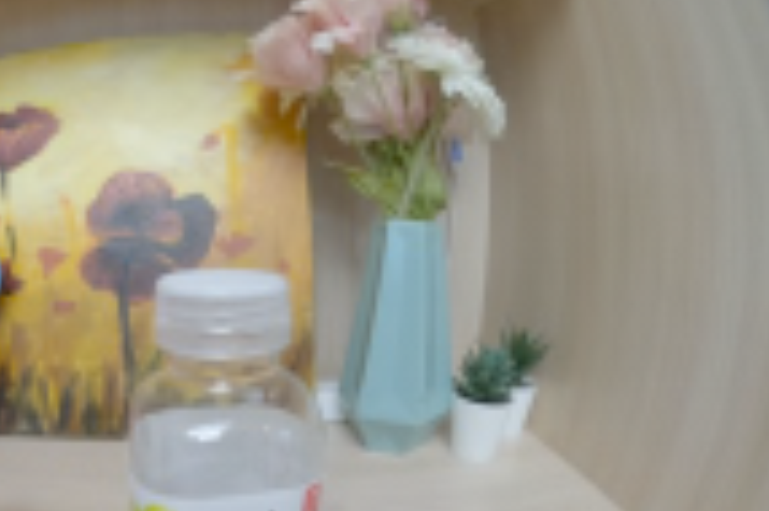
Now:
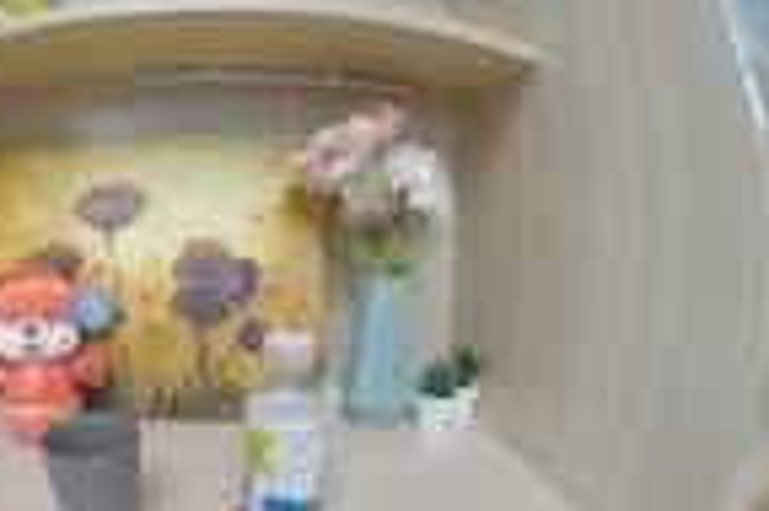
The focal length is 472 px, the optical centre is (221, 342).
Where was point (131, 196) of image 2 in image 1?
[37, 121]
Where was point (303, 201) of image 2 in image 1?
[280, 112]
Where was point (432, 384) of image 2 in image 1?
[477, 384]
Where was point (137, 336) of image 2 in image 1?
[36, 314]
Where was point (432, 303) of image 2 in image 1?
[462, 272]
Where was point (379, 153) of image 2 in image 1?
[389, 33]
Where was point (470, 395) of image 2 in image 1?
[526, 399]
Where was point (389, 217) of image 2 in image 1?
[410, 128]
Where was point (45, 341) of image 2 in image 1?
out of view
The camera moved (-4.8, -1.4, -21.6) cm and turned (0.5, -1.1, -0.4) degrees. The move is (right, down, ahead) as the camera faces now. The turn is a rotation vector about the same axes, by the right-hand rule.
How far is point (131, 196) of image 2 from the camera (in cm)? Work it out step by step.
In image 1: (37, 121)
Lens distortion: too large to triangulate
Estimated depth: about 62.8 cm
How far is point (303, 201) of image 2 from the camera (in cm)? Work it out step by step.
In image 1: (280, 112)
Lens distortion: too large to triangulate
Estimated depth: about 62.1 cm
